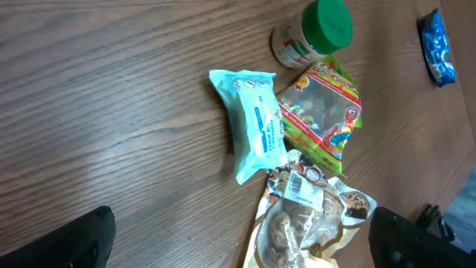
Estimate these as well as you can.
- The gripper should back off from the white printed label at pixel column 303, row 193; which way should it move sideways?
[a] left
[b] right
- a
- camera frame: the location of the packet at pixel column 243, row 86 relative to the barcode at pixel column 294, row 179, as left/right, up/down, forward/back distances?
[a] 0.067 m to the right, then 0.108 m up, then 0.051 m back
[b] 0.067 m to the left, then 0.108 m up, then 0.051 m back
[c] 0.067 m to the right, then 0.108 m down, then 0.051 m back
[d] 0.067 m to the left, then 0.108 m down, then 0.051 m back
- b
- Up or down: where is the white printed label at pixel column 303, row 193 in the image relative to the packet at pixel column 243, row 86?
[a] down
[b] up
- a
